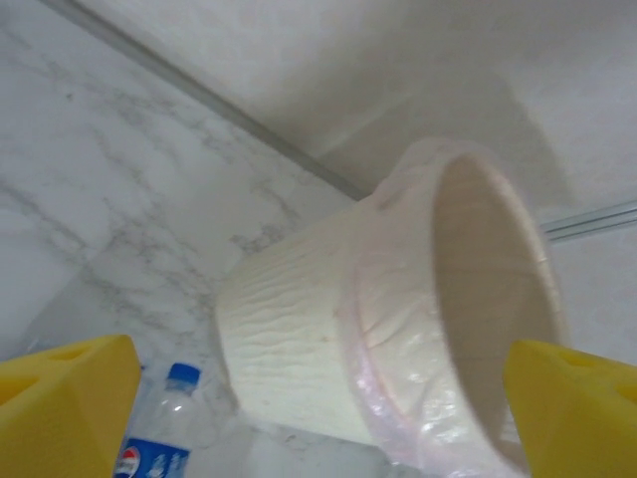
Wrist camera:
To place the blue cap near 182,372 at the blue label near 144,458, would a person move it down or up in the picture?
down
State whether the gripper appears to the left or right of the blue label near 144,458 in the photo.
right
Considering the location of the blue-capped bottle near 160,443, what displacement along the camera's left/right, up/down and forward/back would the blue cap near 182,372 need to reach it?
left by 0.003 metres; down by 0.045 metres; back by 0.046 metres
